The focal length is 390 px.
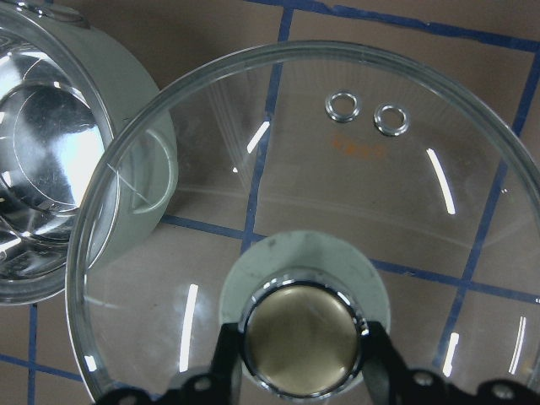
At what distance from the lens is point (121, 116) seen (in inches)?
11.24

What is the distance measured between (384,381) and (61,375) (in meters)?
0.518

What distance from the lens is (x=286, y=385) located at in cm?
13.7

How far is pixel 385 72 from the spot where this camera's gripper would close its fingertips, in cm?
13.1

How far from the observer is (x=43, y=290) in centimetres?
32.6

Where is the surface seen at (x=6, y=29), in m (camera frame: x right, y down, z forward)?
(-0.193, -0.122, 0.278)

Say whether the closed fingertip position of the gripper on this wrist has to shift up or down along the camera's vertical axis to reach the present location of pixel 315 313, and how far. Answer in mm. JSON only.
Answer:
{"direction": "up", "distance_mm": 20}

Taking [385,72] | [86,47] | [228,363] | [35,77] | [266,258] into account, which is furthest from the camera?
[35,77]

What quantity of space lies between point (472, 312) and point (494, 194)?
126mm

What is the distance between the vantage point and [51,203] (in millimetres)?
400

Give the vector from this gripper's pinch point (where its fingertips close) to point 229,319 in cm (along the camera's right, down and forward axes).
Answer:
(-2.9, -1.1, 0.1)

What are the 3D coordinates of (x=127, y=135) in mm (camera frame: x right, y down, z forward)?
(-73, -32, 195)

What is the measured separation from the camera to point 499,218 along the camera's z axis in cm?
36.4

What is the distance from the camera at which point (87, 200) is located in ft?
0.649

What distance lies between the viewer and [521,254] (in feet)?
1.215

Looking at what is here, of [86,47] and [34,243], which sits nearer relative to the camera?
[86,47]

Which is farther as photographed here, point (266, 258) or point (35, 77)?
point (35, 77)

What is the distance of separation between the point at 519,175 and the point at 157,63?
0.341m

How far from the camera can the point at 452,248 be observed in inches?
15.57

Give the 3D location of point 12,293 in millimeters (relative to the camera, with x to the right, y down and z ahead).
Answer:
(-223, 79, 330)

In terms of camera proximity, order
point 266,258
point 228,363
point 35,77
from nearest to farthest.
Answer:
point 228,363 < point 266,258 < point 35,77

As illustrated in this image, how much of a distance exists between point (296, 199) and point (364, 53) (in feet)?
0.707

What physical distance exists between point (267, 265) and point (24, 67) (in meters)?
0.331

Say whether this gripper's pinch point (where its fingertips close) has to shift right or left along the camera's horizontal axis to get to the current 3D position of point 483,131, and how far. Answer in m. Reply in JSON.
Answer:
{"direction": "right", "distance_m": 0.088}

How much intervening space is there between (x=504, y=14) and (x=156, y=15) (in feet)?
1.074

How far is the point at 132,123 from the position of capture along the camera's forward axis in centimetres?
19.4

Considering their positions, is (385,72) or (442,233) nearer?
(385,72)
